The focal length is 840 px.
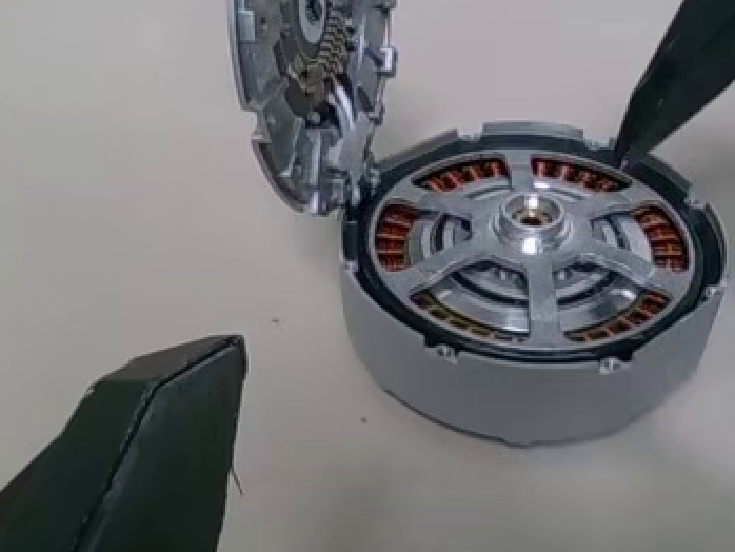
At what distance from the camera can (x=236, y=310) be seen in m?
0.200

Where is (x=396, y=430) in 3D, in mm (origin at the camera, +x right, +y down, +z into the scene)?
(6, 33, 176)

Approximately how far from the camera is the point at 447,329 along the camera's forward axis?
16.6cm

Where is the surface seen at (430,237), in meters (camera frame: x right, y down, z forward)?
(0.014, -0.009, 0.188)

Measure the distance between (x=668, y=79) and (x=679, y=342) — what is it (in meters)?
0.057

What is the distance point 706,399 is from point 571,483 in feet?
0.135

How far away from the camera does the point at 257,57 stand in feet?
0.480

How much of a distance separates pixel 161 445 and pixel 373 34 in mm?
134

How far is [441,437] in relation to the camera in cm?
17.5

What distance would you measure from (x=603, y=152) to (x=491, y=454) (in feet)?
0.277

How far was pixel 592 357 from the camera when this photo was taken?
0.525ft

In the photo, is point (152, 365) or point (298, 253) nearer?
point (152, 365)

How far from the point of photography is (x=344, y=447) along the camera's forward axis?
17.3 centimetres

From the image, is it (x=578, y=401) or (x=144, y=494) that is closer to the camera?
(x=144, y=494)

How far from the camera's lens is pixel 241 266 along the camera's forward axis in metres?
0.212

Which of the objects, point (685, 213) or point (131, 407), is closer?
point (131, 407)

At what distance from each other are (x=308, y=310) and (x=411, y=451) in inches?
1.84

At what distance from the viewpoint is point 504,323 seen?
0.169m

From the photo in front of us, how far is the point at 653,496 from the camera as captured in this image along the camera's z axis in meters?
0.163

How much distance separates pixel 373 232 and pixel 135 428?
118 millimetres

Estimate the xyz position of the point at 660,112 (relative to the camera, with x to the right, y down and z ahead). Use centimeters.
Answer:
(6.6, -3.7, 18.2)
